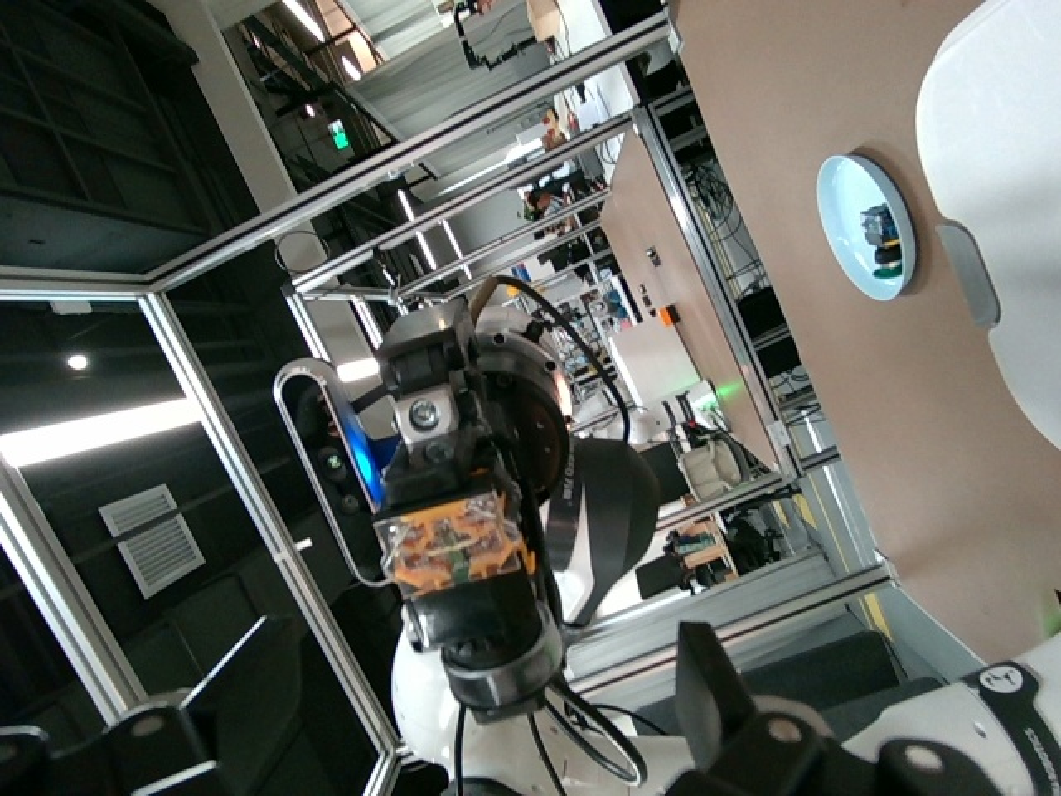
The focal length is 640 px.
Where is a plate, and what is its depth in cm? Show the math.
Pixel: (856, 186)
Edges: (841, 156), (895, 296)
Span in the image = sqrt((895 - 841)**2 + (296 - 156)**2) = 150 px
Physical span ~ 17.5 cm
Depth = focal length * physical span / span in the image = 640 * 17.5 / 150 = 74.7 cm
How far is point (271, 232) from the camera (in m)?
1.303
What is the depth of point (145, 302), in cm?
132.8
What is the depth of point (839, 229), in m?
0.822
